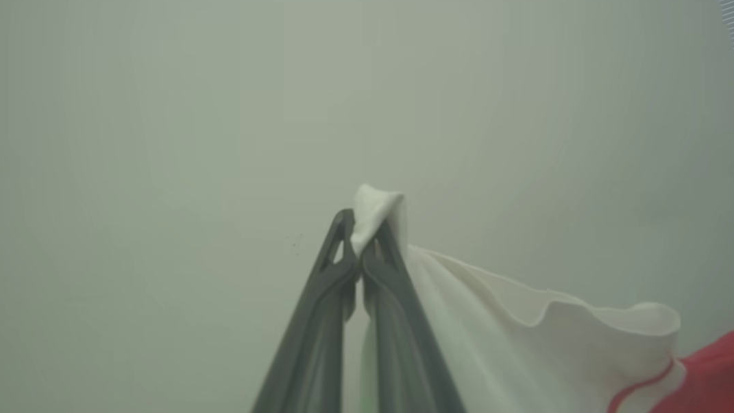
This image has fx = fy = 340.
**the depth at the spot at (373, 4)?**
50.8 centimeters.

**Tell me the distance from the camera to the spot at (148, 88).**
46.6 centimeters.

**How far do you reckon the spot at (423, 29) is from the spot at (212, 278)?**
48.9 centimeters.

